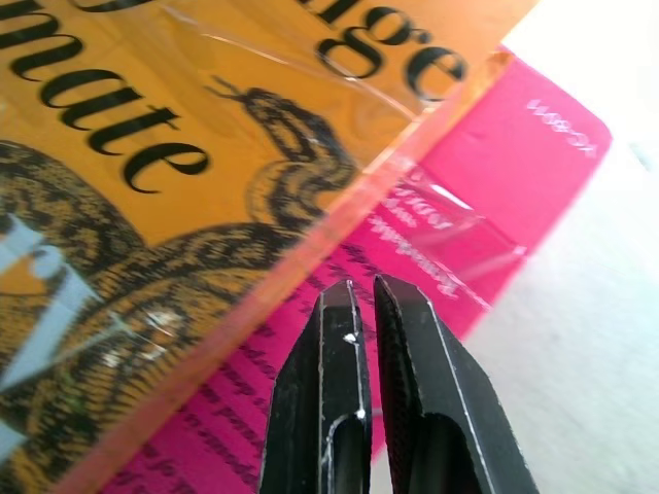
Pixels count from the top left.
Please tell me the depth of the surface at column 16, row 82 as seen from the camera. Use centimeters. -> approx. 10.9 centimeters
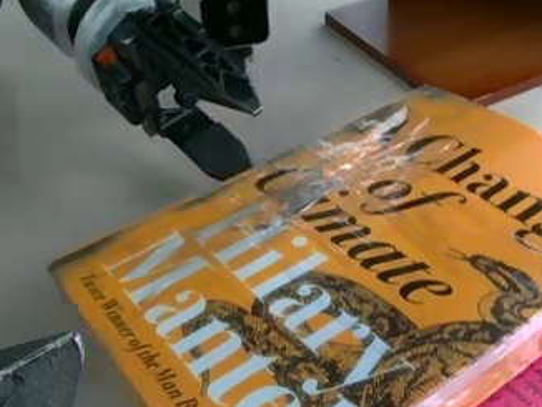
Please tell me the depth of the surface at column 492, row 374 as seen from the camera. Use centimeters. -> approx. 22.2 centimeters
